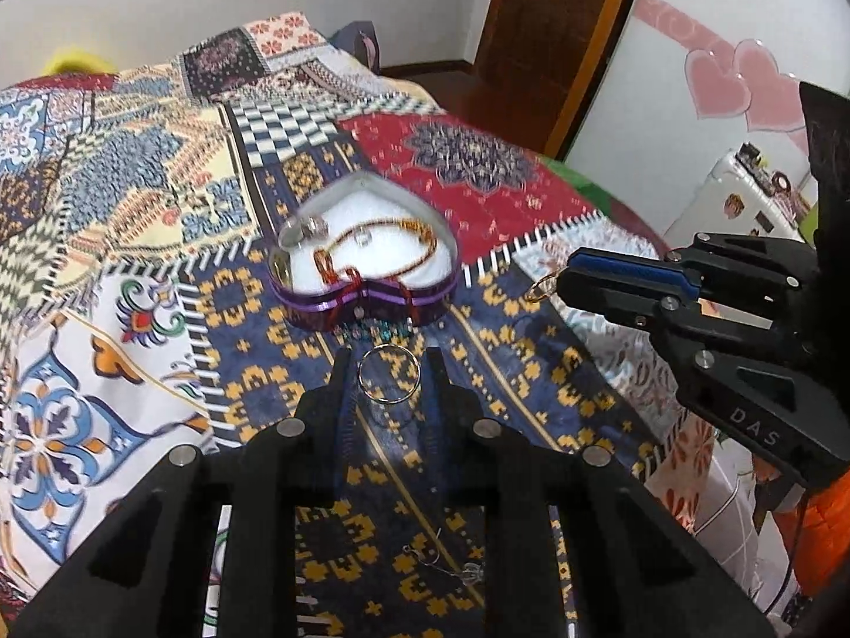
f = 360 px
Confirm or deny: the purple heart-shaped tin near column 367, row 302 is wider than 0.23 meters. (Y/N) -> N
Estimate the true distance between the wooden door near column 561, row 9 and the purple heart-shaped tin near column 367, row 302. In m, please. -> 1.877
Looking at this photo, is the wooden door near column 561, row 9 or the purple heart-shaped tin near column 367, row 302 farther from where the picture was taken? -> wooden door
